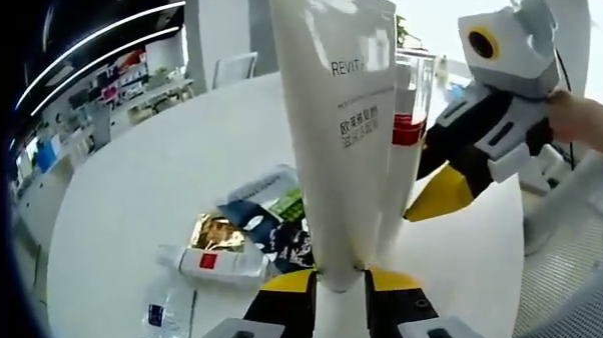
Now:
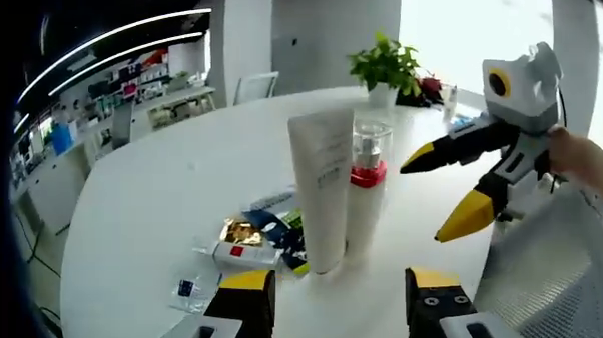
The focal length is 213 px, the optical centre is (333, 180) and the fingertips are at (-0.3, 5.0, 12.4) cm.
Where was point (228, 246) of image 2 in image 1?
[197, 255]
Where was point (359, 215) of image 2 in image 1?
[391, 189]
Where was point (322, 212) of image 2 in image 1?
[345, 185]
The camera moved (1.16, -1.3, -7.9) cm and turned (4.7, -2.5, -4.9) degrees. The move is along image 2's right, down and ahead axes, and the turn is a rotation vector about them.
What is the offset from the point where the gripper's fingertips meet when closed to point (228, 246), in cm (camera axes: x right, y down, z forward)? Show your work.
Match in image 1: (197, 255)
Lens distortion: too large to triangulate
Depth by eye ≈ 22.3 cm
Right of the camera ≈ -12.6 cm
Down from the camera ≈ 8.0 cm
Offset = (right, down, depth) - fingertips = (-12.6, 8.0, 22.3) - (-0.3, 5.0, 12.4) = (-12.3, 3.0, 9.9) cm
Would the fingertips close on that exact spot? no
